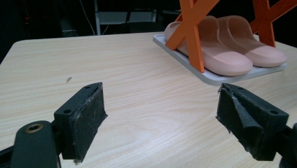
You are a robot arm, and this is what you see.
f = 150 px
**Depth of the slippers at pixel [224, 52] from the viewer?**
~30.3 cm

**Camera-to-surface at [23, 55] range?**
~32.0 cm

**what is distance of the surface at [255, 152] to the camera**
~7.0 cm

**Does the surface at [136, 103] appear closer to the camera than the surface at [238, 38] in this picture? Answer yes or no.**
Yes

**Depth check: which is nearer the camera, the surface at [222, 48] or the surface at [40, 90]?**
The surface at [40, 90]

**Please compute the straight-line distance between the slippers at pixel [224, 52] and the surface at [30, 79].**
~35.8 cm

